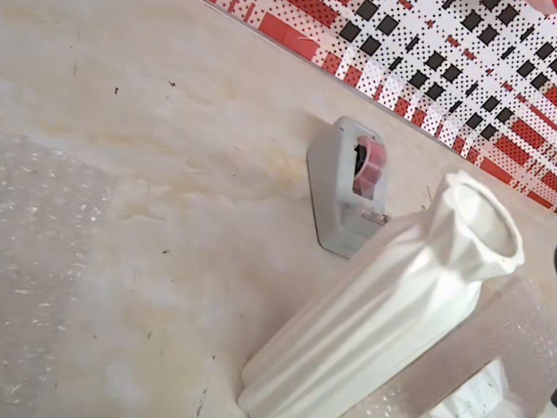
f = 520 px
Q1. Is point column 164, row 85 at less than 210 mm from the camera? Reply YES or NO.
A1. NO

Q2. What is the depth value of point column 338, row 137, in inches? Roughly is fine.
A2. About 18 in from the camera.

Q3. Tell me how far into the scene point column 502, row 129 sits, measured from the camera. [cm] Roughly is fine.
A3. Depth: 73 cm.

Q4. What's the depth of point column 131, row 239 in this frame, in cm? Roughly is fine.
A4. I'd estimate 36 cm.

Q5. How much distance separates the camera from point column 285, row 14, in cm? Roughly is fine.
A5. Estimated at 63 cm.

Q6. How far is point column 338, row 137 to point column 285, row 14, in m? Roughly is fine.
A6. Somewhere around 0.22 m.

